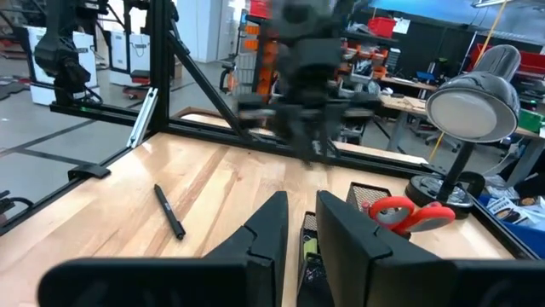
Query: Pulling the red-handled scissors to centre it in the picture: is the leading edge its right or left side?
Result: left
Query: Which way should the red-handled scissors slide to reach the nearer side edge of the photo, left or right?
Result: right
